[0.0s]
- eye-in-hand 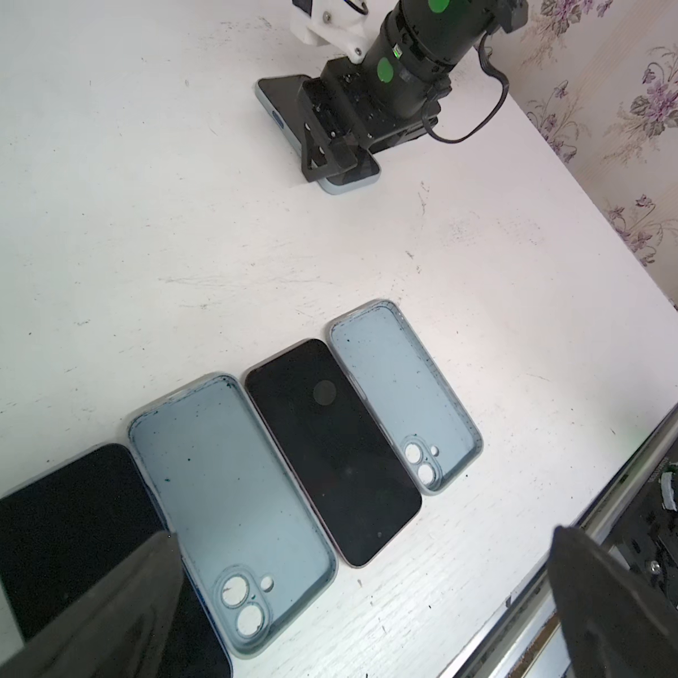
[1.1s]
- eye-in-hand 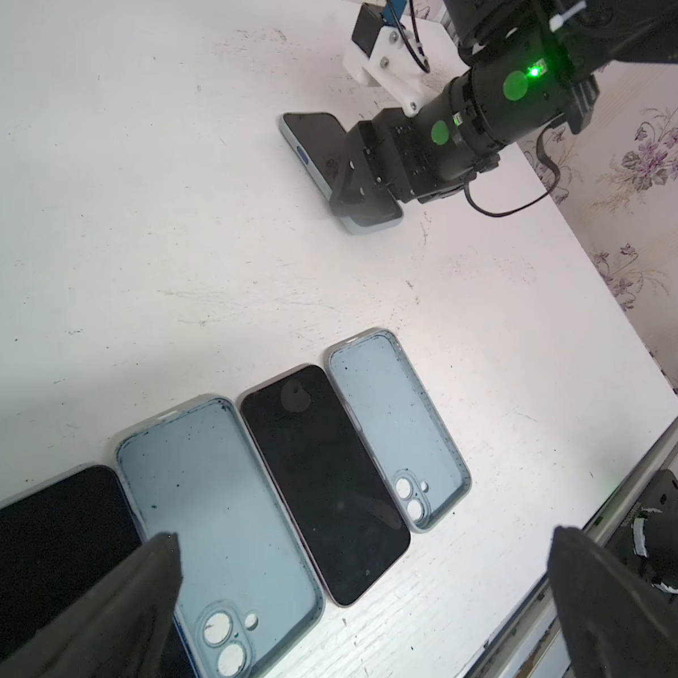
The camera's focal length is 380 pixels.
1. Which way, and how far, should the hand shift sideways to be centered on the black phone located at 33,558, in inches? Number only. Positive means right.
-6.6
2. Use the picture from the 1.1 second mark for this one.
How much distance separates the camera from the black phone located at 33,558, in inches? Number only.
7.5
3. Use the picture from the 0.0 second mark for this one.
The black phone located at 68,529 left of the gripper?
Yes
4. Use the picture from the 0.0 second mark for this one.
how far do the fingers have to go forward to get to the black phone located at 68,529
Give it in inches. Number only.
3.2
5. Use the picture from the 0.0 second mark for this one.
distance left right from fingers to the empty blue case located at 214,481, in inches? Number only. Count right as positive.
-3.8
